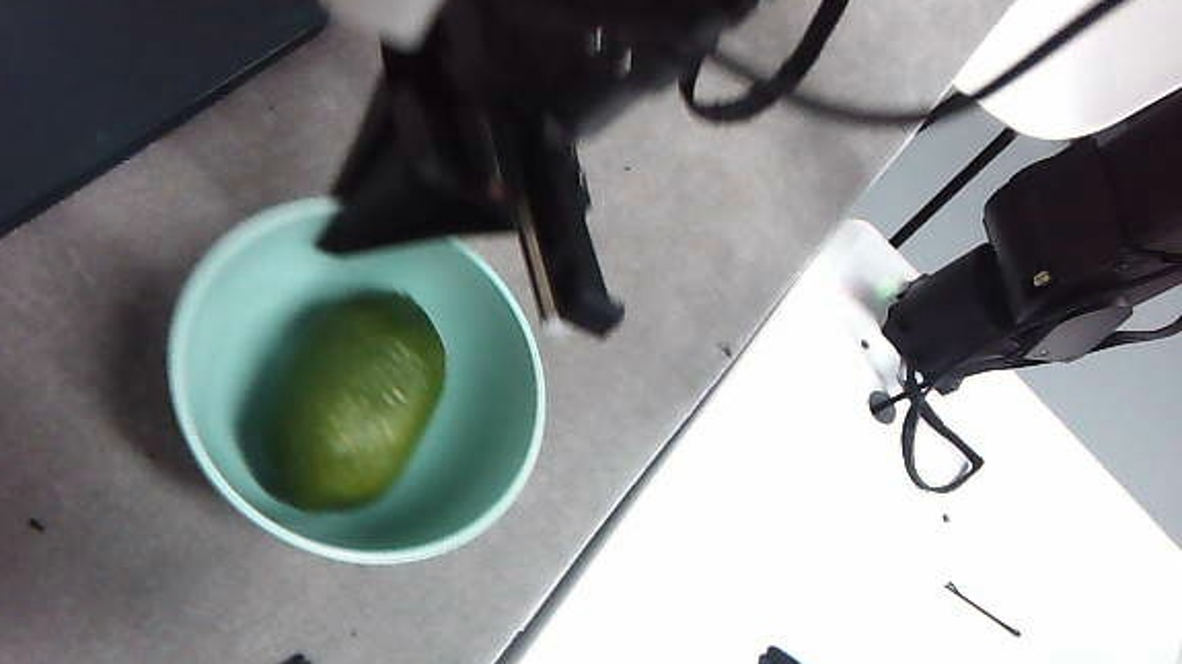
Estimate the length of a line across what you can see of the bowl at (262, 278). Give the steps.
True size ~ 13.2 cm
Edge pixels: (172, 328), (540, 447)
Apparent size = sqrt((540 - 172)**2 + (447 - 328)**2) = 387 px
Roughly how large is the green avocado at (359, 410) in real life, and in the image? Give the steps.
True size ~ 7.7 cm
Edge pixels: (351, 506), (370, 294)
Apparent size = sqrt((370 - 351)**2 + (506 - 294)**2) = 213 px
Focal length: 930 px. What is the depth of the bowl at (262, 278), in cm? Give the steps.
Depth = focal length * true size / apparent size = 930 * 13.2 / 387 = 31.7 cm
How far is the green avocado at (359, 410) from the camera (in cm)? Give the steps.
Depth = focal length * true size / apparent size = 930 * 7.7 / 213 = 33.6 cm
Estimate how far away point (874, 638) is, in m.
0.459
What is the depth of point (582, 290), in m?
0.261
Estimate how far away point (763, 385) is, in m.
0.479
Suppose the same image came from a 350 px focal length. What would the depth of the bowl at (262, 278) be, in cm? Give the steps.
Depth = focal length * true size / apparent size = 350 * 13.2 / 387 = 11.9 cm
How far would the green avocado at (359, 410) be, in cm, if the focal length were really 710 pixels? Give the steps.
Depth = focal length * true size / apparent size = 710 * 7.7 / 213 = 25.7 cm
